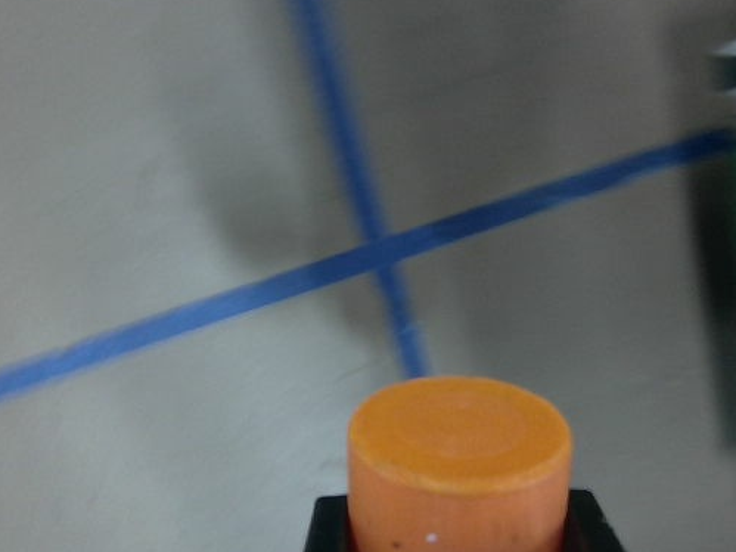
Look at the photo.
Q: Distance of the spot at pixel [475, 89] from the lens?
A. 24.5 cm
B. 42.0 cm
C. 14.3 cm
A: A
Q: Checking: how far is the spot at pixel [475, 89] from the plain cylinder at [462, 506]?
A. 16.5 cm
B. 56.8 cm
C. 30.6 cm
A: A
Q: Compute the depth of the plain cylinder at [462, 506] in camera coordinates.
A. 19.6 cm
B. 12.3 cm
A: B
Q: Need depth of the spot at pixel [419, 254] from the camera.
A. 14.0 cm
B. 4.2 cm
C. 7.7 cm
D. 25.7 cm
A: D
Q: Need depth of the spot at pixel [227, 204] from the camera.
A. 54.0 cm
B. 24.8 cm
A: B
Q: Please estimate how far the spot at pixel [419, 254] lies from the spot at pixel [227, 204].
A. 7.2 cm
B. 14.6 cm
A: A
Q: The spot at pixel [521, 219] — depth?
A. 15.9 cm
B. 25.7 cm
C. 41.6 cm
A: B
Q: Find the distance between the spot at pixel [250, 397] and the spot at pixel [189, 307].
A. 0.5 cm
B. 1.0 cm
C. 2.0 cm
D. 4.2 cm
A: D
